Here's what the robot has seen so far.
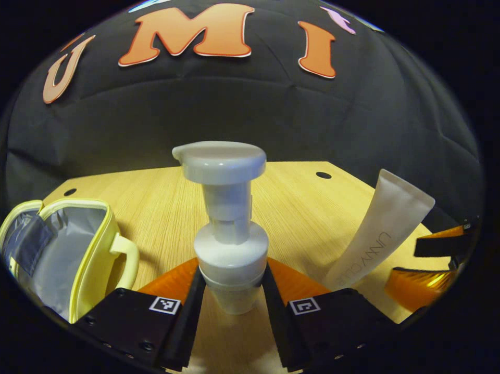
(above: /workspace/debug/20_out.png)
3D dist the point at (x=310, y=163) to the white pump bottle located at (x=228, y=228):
64 centimeters.
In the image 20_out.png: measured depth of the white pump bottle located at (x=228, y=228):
8 centimeters.
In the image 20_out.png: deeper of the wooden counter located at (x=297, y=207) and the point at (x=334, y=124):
The point at (x=334, y=124).
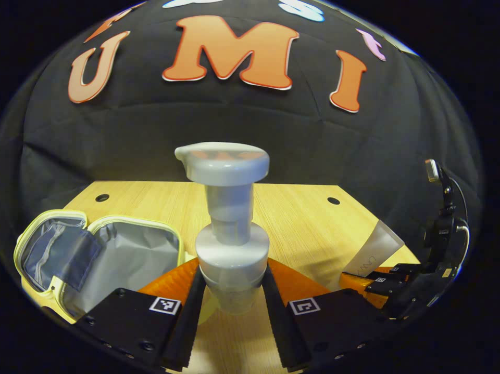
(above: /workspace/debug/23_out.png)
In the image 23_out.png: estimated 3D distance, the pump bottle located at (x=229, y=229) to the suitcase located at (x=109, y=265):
34 centimeters.
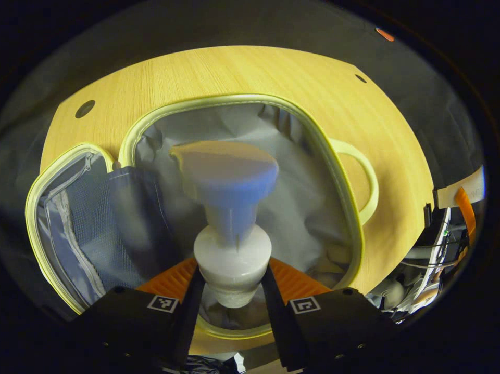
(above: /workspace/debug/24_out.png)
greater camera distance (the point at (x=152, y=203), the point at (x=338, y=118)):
The point at (x=338, y=118).
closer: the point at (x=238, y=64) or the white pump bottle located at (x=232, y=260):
The white pump bottle located at (x=232, y=260).
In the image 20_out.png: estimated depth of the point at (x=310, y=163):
65 centimeters.
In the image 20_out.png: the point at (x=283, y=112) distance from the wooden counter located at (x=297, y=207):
36 centimeters.
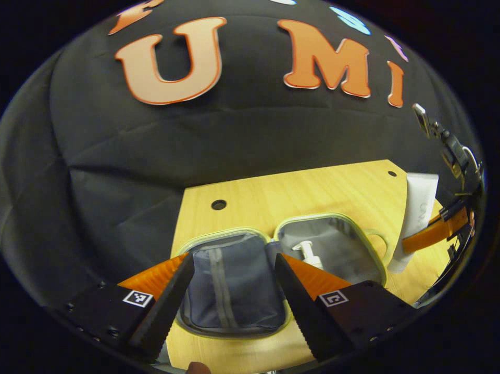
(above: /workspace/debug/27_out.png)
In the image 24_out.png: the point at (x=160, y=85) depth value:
24 centimeters.
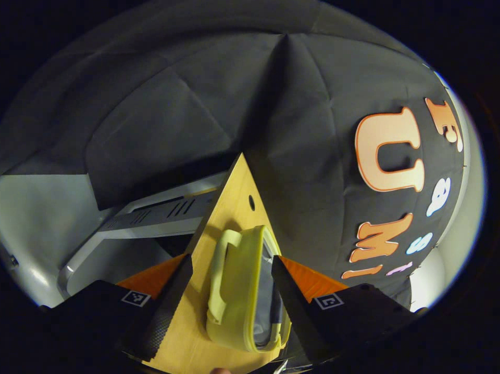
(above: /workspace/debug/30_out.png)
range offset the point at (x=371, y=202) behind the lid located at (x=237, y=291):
39 centimeters.
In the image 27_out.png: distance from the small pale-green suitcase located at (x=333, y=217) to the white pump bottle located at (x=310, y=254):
14 centimeters.
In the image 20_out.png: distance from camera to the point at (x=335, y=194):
43 centimeters.
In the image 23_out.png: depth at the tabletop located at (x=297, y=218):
49 centimeters.
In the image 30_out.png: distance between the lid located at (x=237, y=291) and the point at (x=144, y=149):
55 centimeters.
